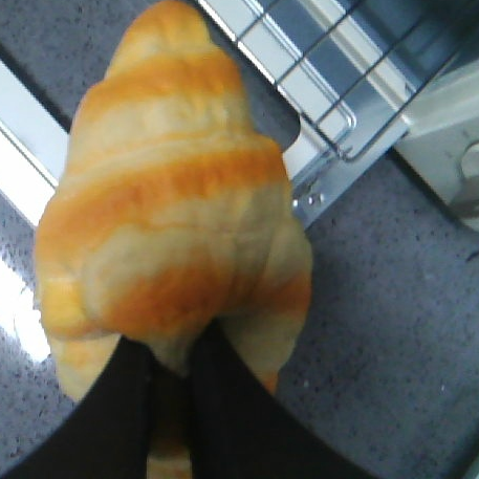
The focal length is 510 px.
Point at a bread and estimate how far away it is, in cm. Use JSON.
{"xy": [171, 233], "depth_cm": 10.0}
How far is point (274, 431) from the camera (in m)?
0.07
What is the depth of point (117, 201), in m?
0.10
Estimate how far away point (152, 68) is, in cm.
11.5
